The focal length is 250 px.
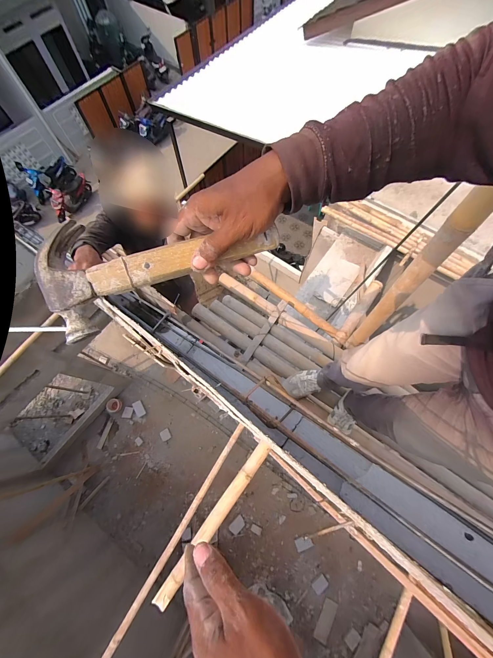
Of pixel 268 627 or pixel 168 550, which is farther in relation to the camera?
pixel 168 550

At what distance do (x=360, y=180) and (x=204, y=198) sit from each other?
16.0 cm

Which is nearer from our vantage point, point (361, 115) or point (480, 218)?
point (361, 115)

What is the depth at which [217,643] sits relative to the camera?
0.189m

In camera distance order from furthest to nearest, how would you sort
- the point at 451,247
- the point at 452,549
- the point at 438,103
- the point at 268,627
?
1. the point at 451,247
2. the point at 452,549
3. the point at 438,103
4. the point at 268,627

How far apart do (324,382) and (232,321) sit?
49.4cm

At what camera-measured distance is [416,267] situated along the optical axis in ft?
2.103

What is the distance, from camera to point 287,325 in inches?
47.30

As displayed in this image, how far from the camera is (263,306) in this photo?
1222 mm

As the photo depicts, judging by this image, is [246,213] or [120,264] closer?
[246,213]

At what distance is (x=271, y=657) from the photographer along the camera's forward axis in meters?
0.177

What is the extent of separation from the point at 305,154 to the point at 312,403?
1010 millimetres

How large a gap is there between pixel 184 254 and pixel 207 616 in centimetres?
33.4

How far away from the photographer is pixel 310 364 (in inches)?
45.88

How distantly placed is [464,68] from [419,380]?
1.758 ft

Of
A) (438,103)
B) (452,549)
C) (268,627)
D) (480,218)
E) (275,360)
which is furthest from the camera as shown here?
(275,360)

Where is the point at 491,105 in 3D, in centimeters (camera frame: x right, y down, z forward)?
(20.5, -18.7, 20.8)

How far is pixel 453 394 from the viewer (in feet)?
1.757

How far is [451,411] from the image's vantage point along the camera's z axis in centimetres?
50.7

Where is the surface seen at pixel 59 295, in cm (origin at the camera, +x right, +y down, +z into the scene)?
(-18.7, -3.3, 24.8)

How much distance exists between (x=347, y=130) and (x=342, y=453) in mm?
454

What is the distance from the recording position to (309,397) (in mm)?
1093

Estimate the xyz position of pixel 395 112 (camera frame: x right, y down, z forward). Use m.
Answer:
(0.135, -0.197, 0.226)
